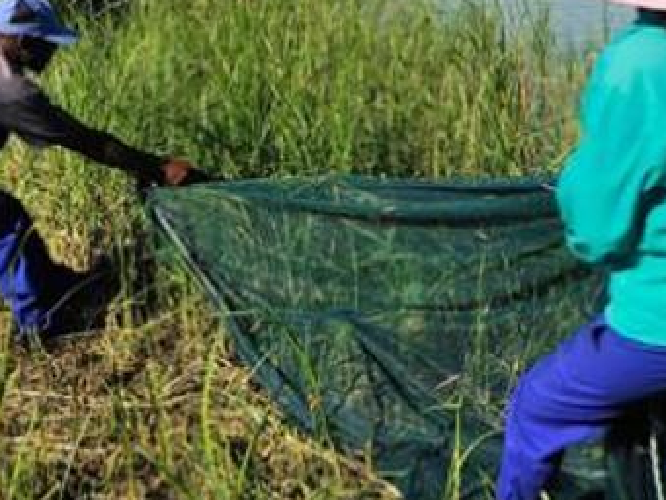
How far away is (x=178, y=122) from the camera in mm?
4583

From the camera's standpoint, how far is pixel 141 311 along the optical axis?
12.7 ft

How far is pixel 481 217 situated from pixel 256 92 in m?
1.96

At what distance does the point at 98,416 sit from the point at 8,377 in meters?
0.25

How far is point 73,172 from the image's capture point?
177 inches

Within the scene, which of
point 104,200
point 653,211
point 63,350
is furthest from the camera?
point 104,200

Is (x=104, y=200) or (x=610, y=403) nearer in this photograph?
(x=610, y=403)

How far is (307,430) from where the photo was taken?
3074mm

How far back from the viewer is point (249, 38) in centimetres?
536

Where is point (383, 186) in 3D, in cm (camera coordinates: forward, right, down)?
(320, 14, -17)

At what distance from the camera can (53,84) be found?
5243mm

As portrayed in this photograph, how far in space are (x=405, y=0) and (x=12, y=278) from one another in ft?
10.0

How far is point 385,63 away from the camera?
5400 mm

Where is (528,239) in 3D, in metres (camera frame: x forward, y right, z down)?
(2.90, 0.49, -0.03)

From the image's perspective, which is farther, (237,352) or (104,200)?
(104,200)

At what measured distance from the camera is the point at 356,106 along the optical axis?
459 centimetres

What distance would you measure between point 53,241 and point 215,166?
65 cm

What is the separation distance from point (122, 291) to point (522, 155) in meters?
1.83

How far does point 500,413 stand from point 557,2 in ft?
30.3

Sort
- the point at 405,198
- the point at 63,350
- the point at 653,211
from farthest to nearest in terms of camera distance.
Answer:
the point at 63,350 → the point at 405,198 → the point at 653,211

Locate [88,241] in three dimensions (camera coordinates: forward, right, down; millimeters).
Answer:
(4459, -877, -30)

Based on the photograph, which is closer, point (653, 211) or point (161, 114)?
point (653, 211)

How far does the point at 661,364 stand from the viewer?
6.64 ft
